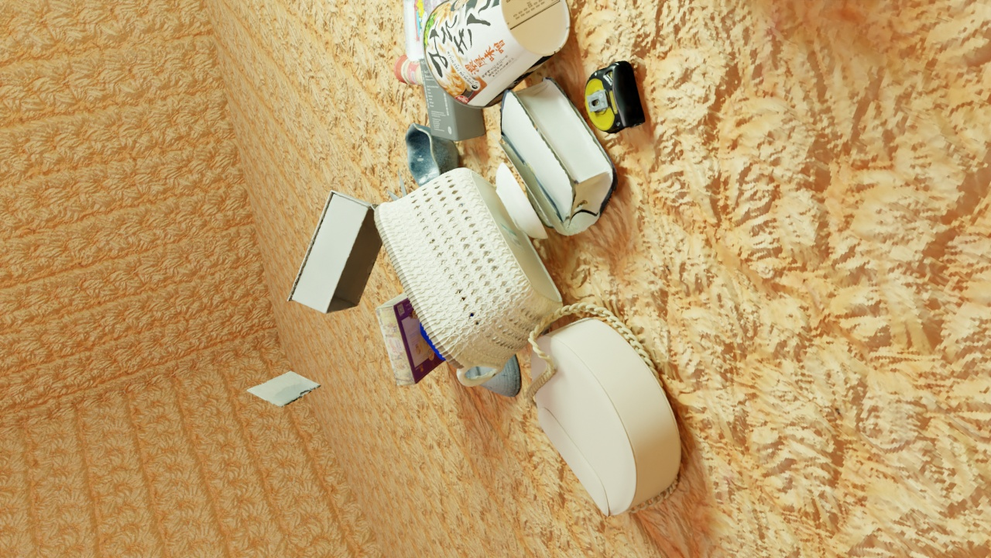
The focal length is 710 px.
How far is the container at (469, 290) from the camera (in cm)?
86.4
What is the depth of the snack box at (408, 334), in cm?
127.7
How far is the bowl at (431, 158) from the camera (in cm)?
105.4
